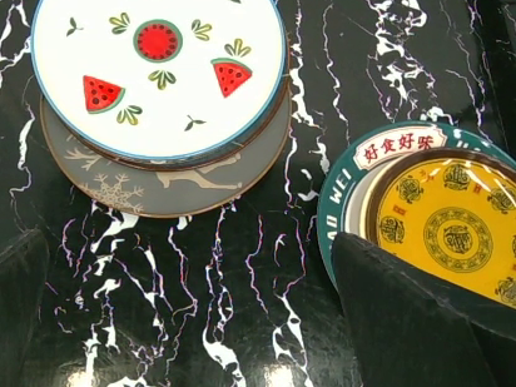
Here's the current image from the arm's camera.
how far is the hand from the white plate @ (x=95, y=4) at the finger tips
Give it in mm.
323 mm
